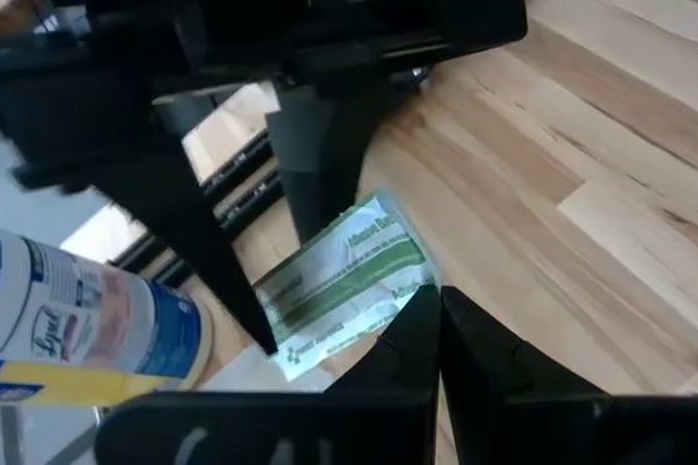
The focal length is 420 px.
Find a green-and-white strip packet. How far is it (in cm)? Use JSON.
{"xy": [338, 289], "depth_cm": 12.3}
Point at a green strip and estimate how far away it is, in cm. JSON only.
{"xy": [401, 256], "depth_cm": 11.5}
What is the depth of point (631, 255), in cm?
29.8
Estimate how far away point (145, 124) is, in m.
0.091
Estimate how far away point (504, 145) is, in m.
0.367
